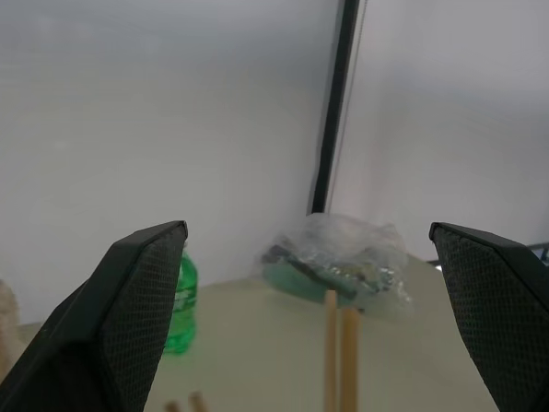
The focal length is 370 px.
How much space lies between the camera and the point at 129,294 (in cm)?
6.7

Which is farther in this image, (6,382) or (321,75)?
(321,75)

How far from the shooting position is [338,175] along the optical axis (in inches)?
37.85

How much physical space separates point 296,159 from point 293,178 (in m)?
0.046

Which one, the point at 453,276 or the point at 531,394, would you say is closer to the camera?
the point at 531,394

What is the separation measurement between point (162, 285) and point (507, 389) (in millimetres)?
75

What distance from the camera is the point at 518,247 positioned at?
2.98 inches

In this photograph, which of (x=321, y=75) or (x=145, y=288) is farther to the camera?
(x=321, y=75)

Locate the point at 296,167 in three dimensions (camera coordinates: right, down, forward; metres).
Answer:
(0.053, -0.094, 0.889)

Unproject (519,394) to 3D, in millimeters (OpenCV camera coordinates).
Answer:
(46, 35, 67)

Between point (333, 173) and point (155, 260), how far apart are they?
883mm

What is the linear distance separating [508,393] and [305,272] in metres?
0.501

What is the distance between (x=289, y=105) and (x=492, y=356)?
787mm

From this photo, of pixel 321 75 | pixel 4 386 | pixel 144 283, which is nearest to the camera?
pixel 4 386

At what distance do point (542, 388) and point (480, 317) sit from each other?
19 mm

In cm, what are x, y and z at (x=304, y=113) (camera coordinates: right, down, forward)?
(6.9, -21.4, 84.6)

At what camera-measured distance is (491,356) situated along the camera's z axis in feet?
0.246

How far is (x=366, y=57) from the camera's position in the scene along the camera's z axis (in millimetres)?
859

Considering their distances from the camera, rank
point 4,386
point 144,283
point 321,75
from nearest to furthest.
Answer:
point 4,386
point 144,283
point 321,75

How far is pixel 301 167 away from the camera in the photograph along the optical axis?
2.948ft

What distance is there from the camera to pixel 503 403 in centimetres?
7.1

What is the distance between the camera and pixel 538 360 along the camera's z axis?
2.44 inches

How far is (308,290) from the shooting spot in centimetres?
57.4
